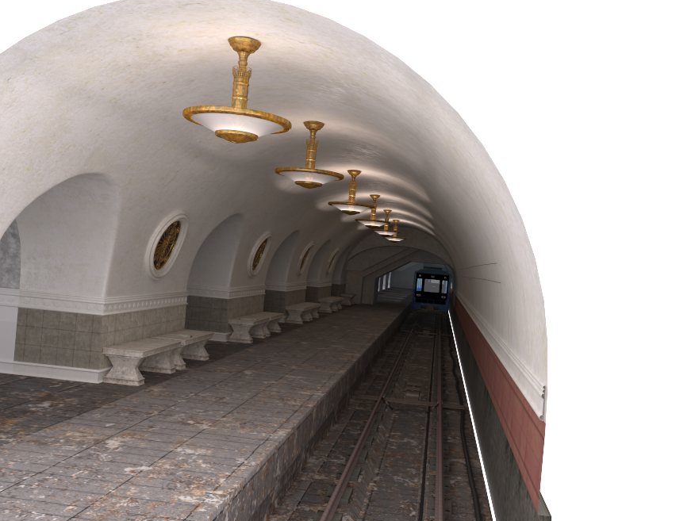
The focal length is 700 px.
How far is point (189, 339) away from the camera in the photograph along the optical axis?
1197cm

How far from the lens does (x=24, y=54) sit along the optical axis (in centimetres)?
588

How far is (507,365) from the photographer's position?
792cm

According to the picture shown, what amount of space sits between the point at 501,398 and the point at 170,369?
18.2 ft

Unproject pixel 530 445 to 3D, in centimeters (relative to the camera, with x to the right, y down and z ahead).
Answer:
(152, 153, 577)

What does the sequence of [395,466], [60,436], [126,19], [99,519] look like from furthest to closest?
[395,466], [60,436], [126,19], [99,519]

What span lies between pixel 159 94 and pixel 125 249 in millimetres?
3335

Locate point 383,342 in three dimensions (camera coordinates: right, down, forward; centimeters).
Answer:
(115, 261, 2238)

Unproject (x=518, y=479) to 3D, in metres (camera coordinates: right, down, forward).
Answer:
(1.73, 2.21, 7.03)

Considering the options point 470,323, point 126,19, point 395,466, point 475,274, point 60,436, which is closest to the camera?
point 126,19

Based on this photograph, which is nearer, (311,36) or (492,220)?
(311,36)

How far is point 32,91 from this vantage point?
21.1ft

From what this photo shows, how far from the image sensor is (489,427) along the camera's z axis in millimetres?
10703

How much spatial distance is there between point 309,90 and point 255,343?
8.91m

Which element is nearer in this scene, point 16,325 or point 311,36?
point 311,36

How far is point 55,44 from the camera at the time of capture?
5.98 metres

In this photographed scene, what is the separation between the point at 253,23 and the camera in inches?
241

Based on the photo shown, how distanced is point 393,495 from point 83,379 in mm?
4711

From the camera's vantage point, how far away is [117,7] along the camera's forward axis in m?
5.70

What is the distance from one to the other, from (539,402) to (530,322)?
887 millimetres

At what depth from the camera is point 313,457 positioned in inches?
428

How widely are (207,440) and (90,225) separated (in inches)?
158

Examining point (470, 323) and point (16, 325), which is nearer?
point (16, 325)
